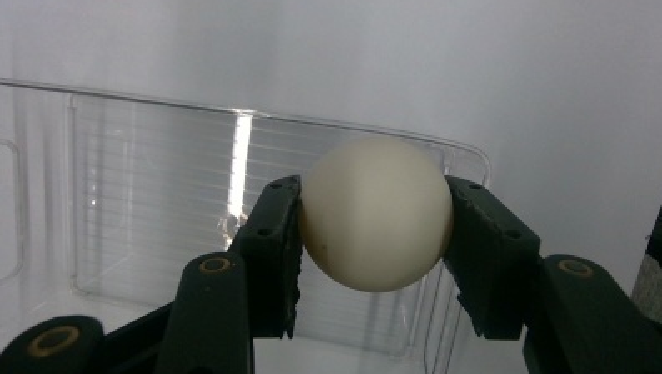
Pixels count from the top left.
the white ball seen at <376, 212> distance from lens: 3.0 in
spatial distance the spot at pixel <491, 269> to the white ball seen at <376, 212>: 1.0 in
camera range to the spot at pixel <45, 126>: 10.1 in
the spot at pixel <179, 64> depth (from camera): 9.2 in
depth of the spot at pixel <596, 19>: 7.7 in
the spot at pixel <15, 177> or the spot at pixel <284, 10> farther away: the spot at pixel <15, 177>
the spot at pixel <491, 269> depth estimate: 2.6 in
